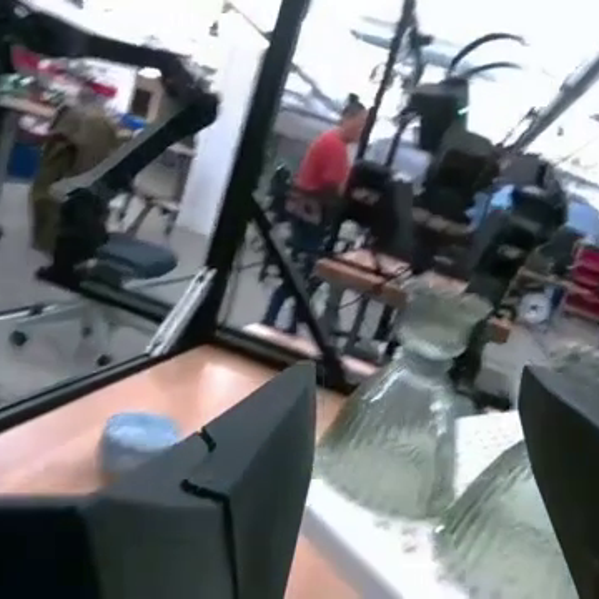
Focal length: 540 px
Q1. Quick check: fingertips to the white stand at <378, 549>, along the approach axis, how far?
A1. Around 0.052 m

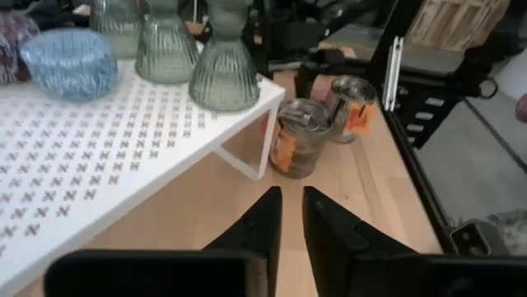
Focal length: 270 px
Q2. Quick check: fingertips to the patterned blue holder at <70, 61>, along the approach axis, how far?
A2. Around 0.114 m

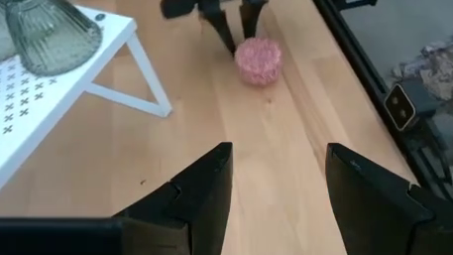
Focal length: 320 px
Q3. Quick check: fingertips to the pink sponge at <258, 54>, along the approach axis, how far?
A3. Around 0.329 m

